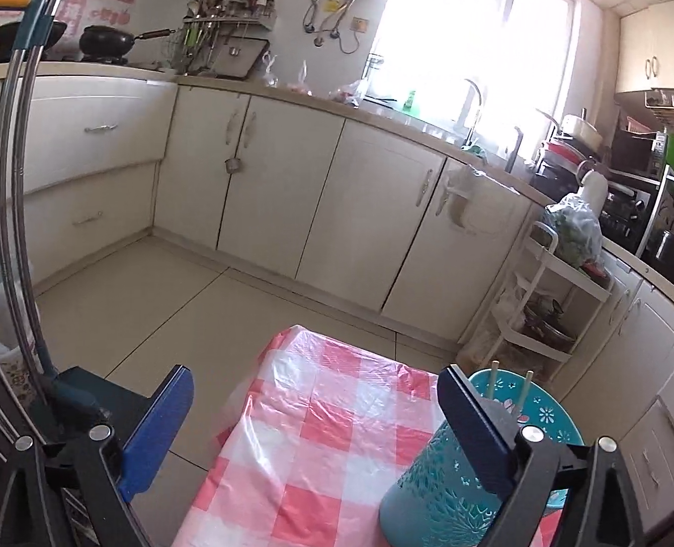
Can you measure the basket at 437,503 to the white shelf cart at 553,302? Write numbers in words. One thousand one hundred seventy-four millimetres
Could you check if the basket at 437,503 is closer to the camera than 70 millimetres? Nope
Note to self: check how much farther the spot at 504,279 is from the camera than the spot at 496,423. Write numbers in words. One thousand seventy-four millimetres
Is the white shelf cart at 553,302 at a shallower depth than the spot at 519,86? Yep
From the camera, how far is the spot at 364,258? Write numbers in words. One thousand two hundred fifty-six millimetres
